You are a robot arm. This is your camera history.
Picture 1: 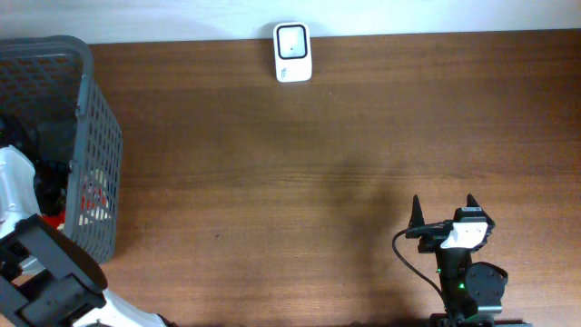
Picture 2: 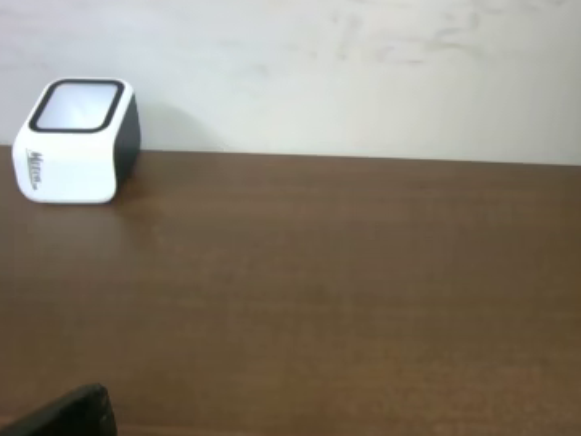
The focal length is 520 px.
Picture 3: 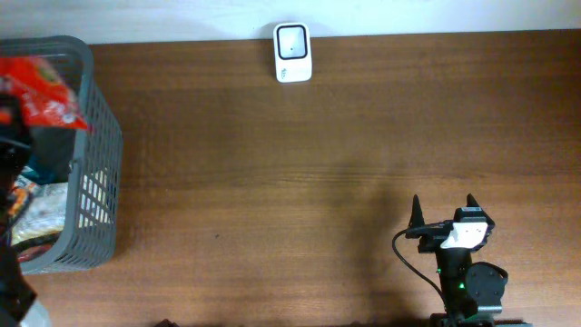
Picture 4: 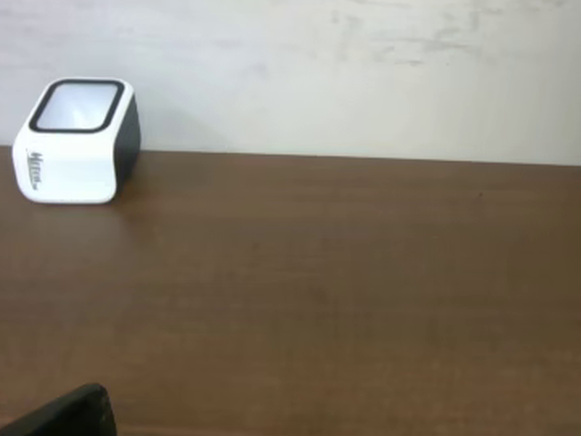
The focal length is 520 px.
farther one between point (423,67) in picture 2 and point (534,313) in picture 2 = Point (423,67) in picture 2
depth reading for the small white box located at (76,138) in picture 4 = 50.9 cm
